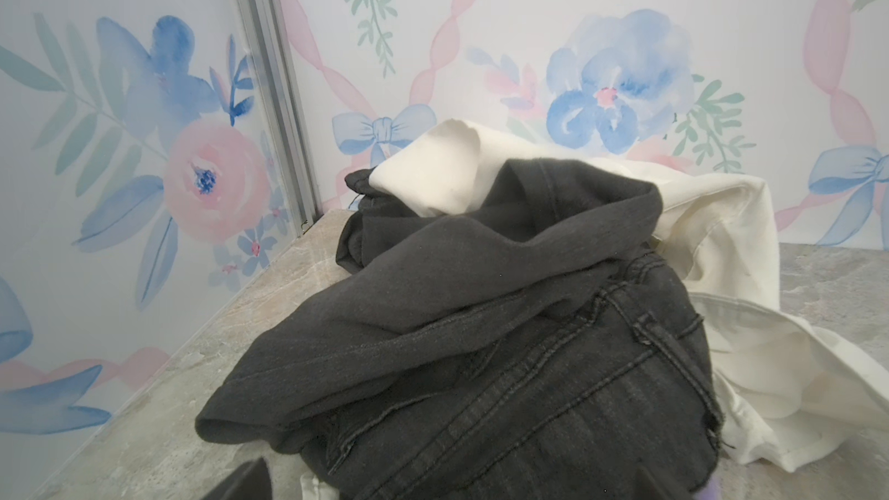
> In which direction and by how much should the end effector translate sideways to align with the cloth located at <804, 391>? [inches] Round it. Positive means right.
8
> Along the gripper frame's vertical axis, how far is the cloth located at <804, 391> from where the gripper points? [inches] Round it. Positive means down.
2
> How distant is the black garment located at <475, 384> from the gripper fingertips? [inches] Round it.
3
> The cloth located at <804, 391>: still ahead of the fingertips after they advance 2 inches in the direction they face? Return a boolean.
True
